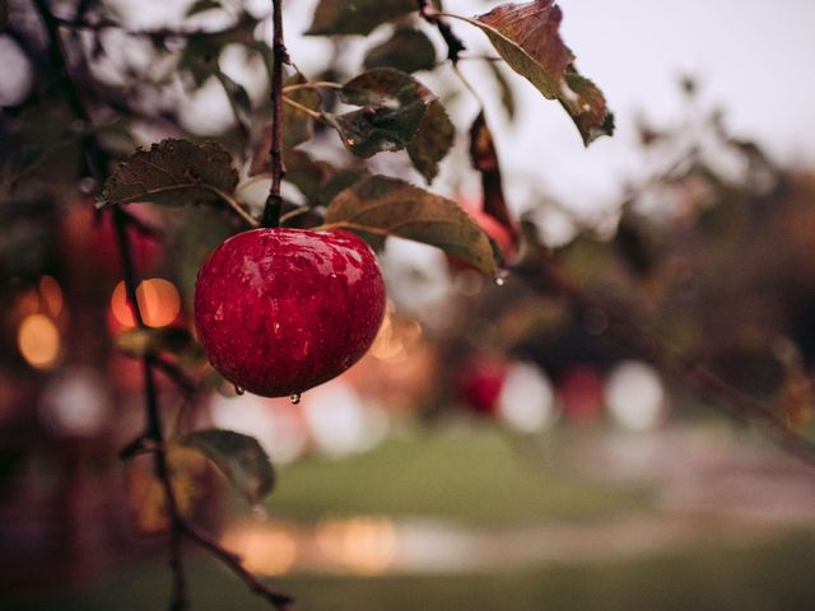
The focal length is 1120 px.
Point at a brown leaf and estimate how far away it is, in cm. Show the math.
Position in the image: (411, 218)
Edges: (338, 195), (498, 255)
Span in pixels = sqrt((498 - 338)**2 + (255 - 195)**2) = 171 px
Physical span ~ 6.7 cm
Depth = focal length * physical span / span in pixels = 1120 * 6.7 / 171 = 43.9 cm
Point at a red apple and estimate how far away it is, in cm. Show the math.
Position in the image: (288, 307)
Edges: (199, 332), (382, 281)
Span in pixels = sqrt((382 - 199)**2 + (332 - 281)**2) = 190 px
Physical span ~ 7.2 cm
Depth = focal length * physical span / span in pixels = 1120 * 7.2 / 190 = 42.4 cm
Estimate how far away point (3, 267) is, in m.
0.495
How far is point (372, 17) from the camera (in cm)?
44.9
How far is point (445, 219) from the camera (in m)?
0.436
